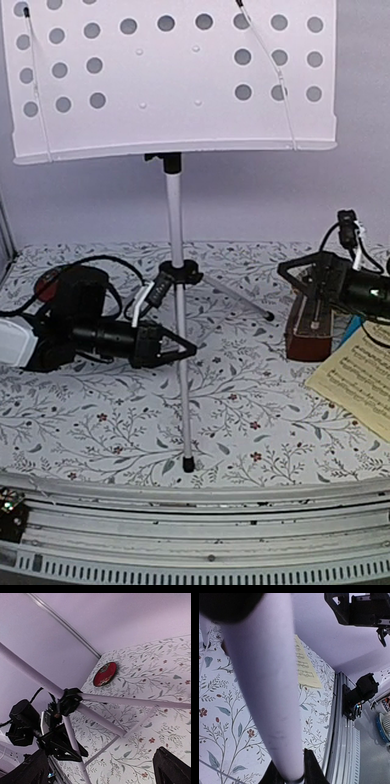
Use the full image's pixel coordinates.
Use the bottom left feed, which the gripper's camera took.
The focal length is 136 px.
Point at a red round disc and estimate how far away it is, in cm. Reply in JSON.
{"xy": [105, 673], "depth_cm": 70.7}
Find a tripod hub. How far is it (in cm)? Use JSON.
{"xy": [68, 701], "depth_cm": 23.4}
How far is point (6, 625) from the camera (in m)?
0.597
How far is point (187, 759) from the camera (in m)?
0.231
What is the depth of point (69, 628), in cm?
80.5
